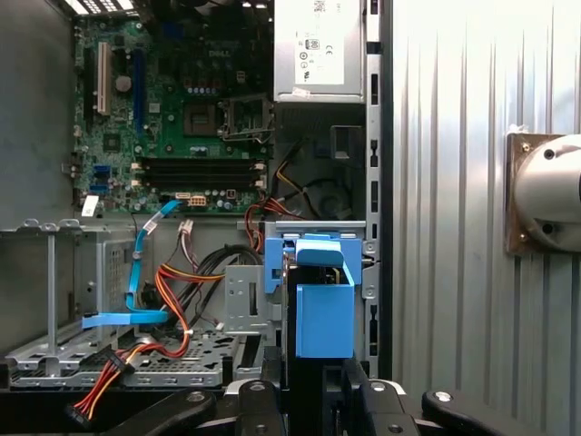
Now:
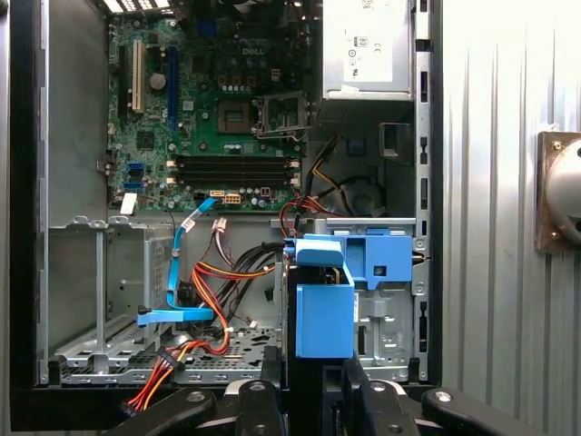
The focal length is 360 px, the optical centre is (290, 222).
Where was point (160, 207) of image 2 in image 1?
[126, 209]
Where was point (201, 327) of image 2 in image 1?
[162, 329]
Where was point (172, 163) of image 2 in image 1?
[138, 166]
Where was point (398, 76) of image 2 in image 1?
[350, 79]
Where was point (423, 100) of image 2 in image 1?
[374, 102]
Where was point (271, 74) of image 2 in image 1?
[237, 77]
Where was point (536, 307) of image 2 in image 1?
[506, 309]
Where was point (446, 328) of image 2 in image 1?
[414, 330]
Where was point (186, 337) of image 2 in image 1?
[148, 339]
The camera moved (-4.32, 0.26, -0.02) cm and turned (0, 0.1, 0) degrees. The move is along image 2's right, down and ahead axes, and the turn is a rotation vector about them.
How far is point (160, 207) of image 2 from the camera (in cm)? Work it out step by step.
Same point in image 1: (126, 209)
Lens distortion: small
Corrected for the turn = (126, 209) rotated by (0, -0.1, 0) degrees = (125, 209)
Shift in x = 125 − 160 = -35 px
Pixels from centre = 125 − 290 = -165 px
Depth = (focal length × move right − pixels from centre × move ahead) ÷ shift = (360 × (-4.32) − (-165) × (-0.02)) ÷ (-35) = (-1555.2 − 3.3) ÷ (-35) = -1558.5 ÷ (-35) = 44.5 cm
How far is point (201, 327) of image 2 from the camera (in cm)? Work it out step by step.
Same point in image 1: (162, 329)
Lens distortion: small
Corrected for the turn = (162, 329) rotated by (0, -0.1, 0) degrees = (161, 329)
Shift in x = 161 − 201 = -40 px
Pixels from centre = 161 − 290 = -129 px
Depth = (focal length × move right − pixels from centre × move ahead) ÷ shift = (360 × (-4.32) − (-129) × (-0.02)) ÷ (-40) = (-1555.2 − 2.58) ÷ (-40) = -1557.78 ÷ (-40) = 38.9 cm
